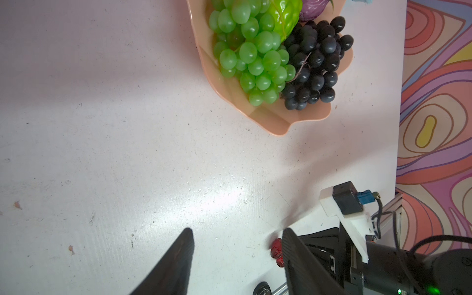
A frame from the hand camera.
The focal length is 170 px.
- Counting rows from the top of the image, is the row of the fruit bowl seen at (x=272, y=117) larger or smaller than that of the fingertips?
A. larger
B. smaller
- B. smaller
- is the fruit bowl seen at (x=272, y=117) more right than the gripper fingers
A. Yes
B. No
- A. Yes
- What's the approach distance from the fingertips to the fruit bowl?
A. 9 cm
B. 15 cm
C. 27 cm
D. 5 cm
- B. 15 cm
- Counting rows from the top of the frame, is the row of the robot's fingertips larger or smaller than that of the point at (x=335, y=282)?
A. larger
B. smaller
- B. smaller
